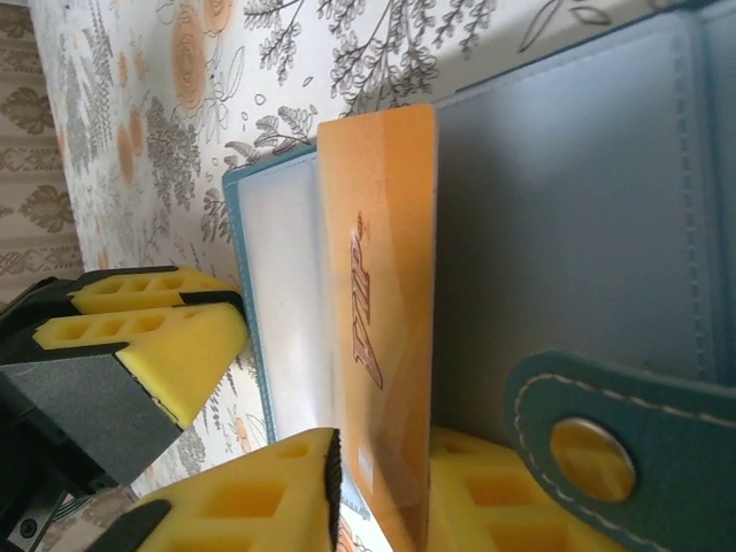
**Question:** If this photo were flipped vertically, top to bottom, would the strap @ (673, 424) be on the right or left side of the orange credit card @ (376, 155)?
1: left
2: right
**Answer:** 2

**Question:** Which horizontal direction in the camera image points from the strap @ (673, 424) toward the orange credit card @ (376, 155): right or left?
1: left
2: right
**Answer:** 1

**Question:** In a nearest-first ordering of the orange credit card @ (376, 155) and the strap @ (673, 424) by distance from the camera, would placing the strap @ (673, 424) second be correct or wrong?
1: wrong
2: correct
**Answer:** 1

